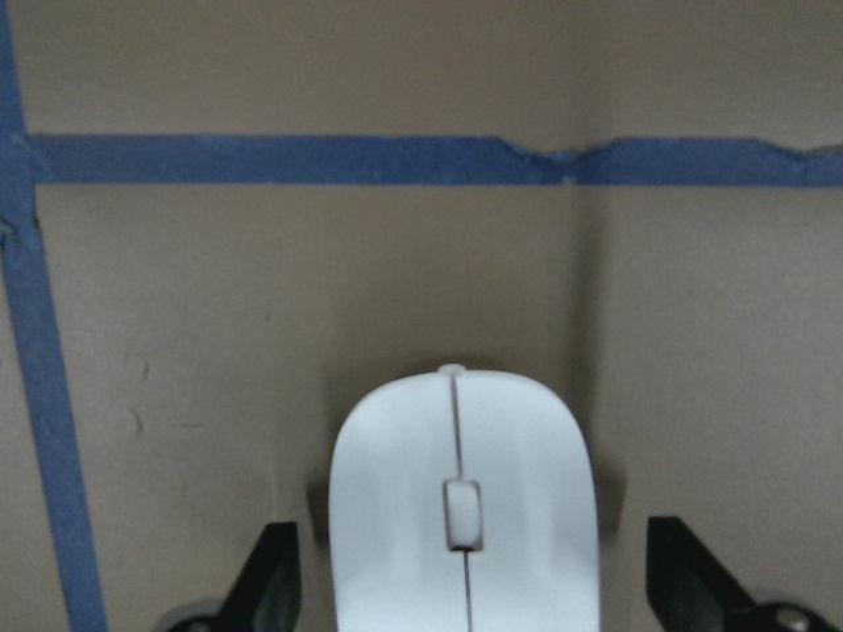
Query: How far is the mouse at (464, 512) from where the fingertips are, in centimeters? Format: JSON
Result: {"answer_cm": 3.8}
